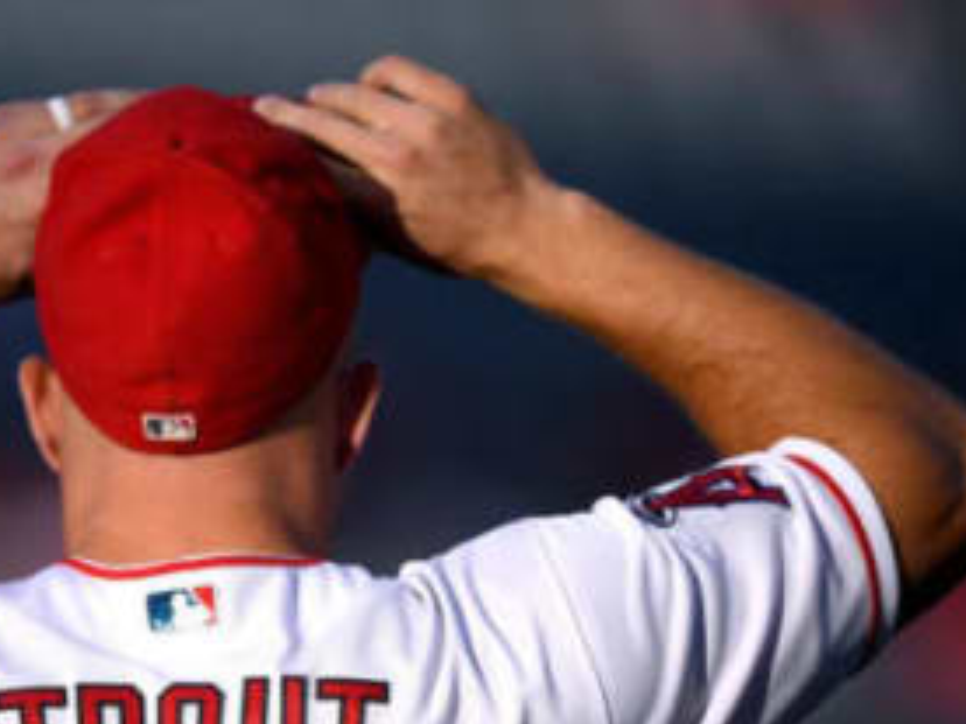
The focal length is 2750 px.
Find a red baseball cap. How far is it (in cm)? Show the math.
Pixel: (194, 271)
Endpoints: (180, 452), (208, 92)
Size in the image = √((208 − 180)² + (452 − 92)²) = 361 px
Real size ≈ 17.6 cm
Distance = focal length × real size / size in the image = 2750 × 17.6 / 361 = 134.1 cm
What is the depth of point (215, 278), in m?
1.325
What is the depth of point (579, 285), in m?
1.437
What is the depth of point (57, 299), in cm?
136.4
